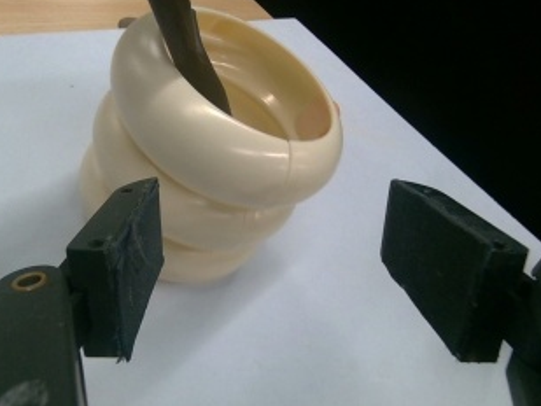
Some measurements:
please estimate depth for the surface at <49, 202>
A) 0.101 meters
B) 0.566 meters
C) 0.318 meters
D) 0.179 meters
D)
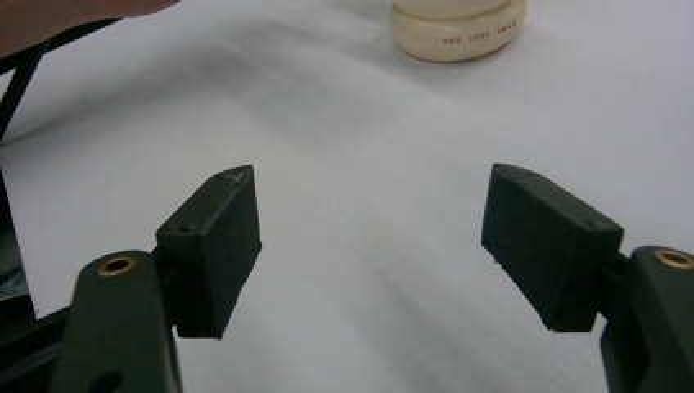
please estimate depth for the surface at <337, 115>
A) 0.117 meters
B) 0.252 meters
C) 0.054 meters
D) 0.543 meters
B)
